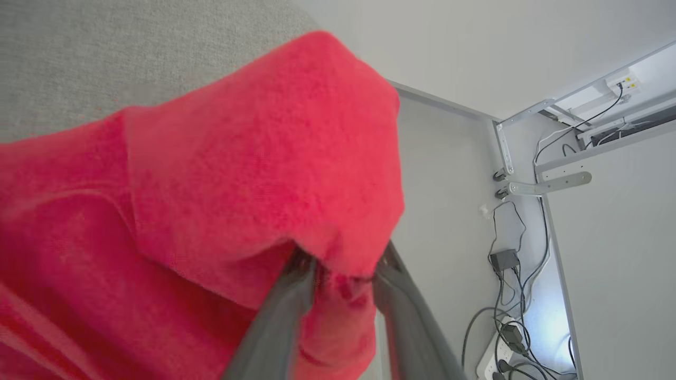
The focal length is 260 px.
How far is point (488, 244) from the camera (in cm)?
58.2
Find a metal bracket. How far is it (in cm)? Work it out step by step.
Pixel: (581, 178)
Edge pixels: (496, 192), (590, 179)
Apparent size = sqrt((590 - 496)^2 + (192 - 179)^2) = 95 px
Physical size ≈ 21.2 cm
Distance from the camera = focal length * physical size / apparent size = 260 * 21.2 / 95 = 58.0 cm
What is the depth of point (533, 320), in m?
0.605
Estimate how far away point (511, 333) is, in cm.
55.1
